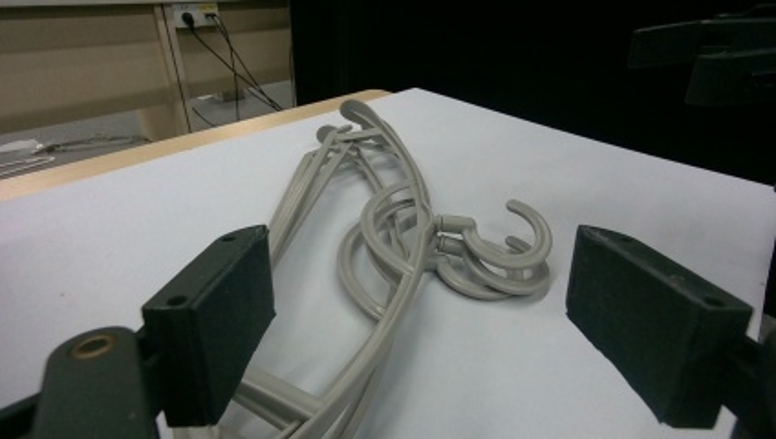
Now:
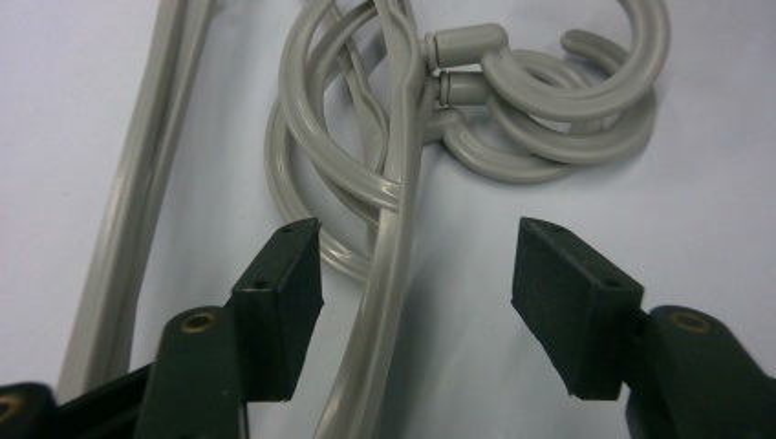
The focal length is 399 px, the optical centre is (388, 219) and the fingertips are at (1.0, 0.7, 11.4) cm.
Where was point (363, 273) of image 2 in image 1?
[381, 314]
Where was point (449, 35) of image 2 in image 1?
[449, 218]
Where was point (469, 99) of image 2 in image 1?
[454, 251]
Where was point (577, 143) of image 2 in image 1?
[509, 282]
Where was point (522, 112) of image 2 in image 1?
[481, 262]
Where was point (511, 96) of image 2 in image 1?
[475, 250]
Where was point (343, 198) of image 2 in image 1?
[381, 272]
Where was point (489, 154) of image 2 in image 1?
[461, 280]
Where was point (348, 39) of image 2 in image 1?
[394, 213]
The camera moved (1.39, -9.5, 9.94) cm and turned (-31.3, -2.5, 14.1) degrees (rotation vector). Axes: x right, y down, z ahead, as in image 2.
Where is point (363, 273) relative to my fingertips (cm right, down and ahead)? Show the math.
In image 1: (381, 314)
Lens distortion: small
With the camera's turn undone = (381, 314) rotated by (31.3, 2.5, -14.1) degrees = (395, 89)
Disparity in y = 89 - 273 = -184 px
Pixels from centre = 89 - 219 = -130 px
Depth = (focal length * move down - pixels from centre * move ahead) / disparity = (399 * (-9.5) - (-130) * 9.94) / (-184) = (-3790.5 - (-1292.2)) / (-184) = -2498.3 / (-184) = 13.6 cm
Right of the camera = (x - centre x) * depth / focal length = (363 - 388) * 13.6 / 399 = -0.9 cm
Down from the camera = (y - centre y) * depth / focal length = (273 - 219) * 13.6 / 399 = 1.8 cm
Offset = (right, down, depth) - fingertips = (-0.9, 1.8, 13.6) - (1.0, 0.7, 11.4) = (-1.9, 1.1, 2.2) cm
Would the fingertips close on that exact spot? no
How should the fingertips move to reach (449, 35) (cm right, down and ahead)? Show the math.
In image 1: (449, 218)
Lens distortion: small
With the camera's turn undone = (449, 218) rotated by (31.3, 2.5, -14.1) degrees = (447, -46)
Disparity in y = -46 - 35 = -81 px
Pixels from centre = -46 - 219 = -265 px
Depth = (focal length * move down - pixels from centre * move ahead) / disparity = (399 * (-9.5) - (-265) * 9.94) / (-81) = (-3790.5 - (-2634.1)) / (-81) = -1156.4 / (-81) = 14.3 cm
Right of the camera = (x - centre x) * depth / focal length = (449 - 388) * 14.3 / 399 = 2.2 cm
Down from the camera = (y - centre y) * depth / focal length = (35 - 219) * 14.3 / 399 = -6.6 cm
Offset = (right, down, depth) - fingertips = (2.2, -6.6, 14.3) - (1.0, 0.7, 11.4) = (1.2, -7.3, 2.9) cm
Would the fingertips close on that exact spot? no
